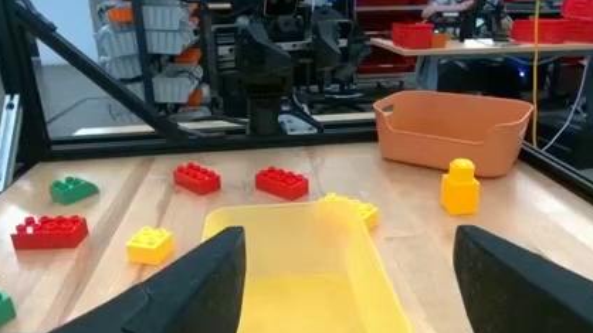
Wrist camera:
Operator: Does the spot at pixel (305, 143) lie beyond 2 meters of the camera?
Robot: no
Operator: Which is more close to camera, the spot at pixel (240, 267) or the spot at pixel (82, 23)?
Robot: the spot at pixel (240, 267)
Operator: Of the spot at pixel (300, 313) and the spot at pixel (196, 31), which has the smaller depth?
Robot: the spot at pixel (300, 313)
